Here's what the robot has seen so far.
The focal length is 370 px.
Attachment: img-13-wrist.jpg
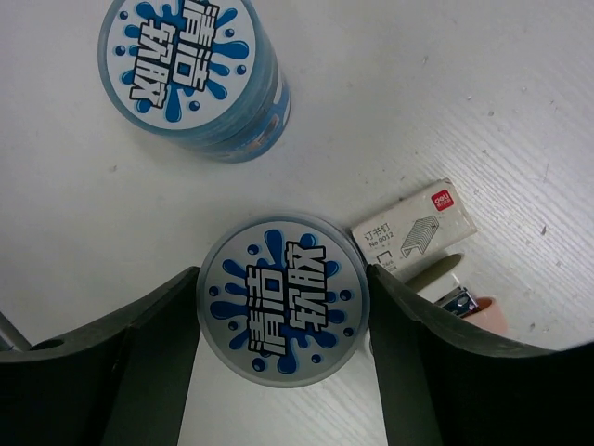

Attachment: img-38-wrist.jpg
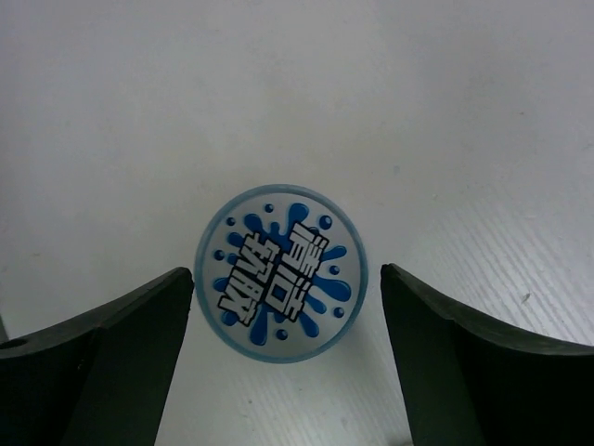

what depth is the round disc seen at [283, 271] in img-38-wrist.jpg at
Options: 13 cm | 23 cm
13 cm
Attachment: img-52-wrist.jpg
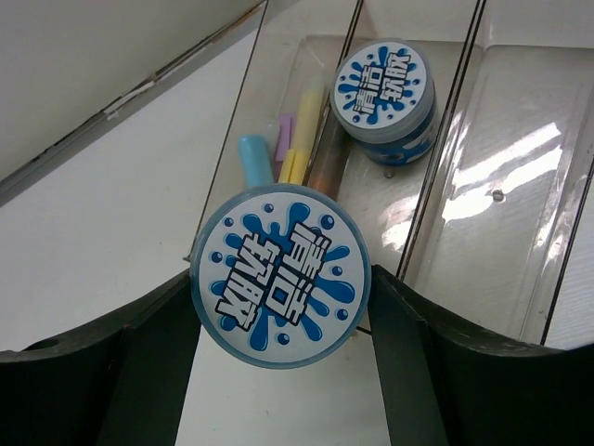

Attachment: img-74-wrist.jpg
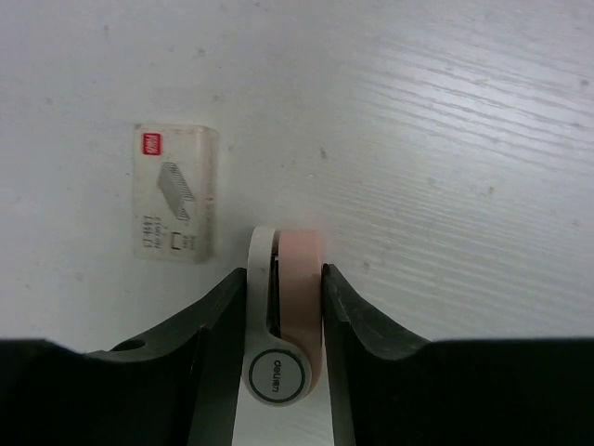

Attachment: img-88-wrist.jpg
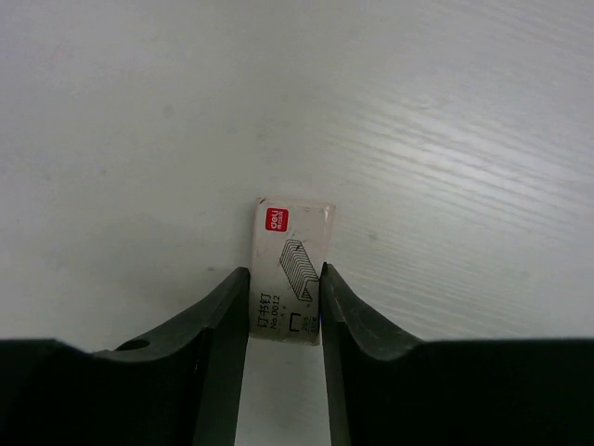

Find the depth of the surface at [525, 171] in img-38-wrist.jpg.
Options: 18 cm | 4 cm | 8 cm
18 cm
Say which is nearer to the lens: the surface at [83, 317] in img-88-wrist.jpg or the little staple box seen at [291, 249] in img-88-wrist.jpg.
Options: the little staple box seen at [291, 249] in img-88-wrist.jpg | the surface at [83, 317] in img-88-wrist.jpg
the little staple box seen at [291, 249] in img-88-wrist.jpg
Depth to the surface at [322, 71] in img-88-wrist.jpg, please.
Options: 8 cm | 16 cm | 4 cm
16 cm
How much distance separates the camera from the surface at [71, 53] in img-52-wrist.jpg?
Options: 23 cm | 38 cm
38 cm
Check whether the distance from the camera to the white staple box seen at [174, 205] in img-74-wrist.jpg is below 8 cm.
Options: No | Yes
No
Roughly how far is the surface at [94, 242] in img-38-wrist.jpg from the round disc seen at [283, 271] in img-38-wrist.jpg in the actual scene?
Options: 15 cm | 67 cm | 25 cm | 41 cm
15 cm
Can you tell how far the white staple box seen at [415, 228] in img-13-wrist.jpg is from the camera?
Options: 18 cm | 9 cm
18 cm
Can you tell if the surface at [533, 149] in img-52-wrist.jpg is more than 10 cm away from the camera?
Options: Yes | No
Yes
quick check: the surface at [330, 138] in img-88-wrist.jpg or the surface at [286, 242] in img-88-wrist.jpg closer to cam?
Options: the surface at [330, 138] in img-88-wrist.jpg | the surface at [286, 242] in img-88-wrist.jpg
the surface at [286, 242] in img-88-wrist.jpg
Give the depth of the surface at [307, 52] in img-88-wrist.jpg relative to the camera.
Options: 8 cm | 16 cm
16 cm
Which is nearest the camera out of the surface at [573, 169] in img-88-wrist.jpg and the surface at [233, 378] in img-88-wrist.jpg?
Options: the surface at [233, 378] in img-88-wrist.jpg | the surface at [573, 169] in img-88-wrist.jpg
the surface at [233, 378] in img-88-wrist.jpg
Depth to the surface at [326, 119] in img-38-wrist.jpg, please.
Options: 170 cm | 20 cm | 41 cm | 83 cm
20 cm
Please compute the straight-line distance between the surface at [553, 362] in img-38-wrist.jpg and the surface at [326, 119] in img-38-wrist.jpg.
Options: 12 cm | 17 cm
17 cm
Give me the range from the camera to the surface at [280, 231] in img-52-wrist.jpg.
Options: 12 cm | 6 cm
12 cm
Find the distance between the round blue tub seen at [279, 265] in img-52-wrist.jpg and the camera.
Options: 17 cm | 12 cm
12 cm
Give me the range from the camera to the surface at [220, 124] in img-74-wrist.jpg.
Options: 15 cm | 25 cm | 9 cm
15 cm
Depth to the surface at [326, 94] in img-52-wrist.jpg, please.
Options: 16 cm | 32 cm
32 cm
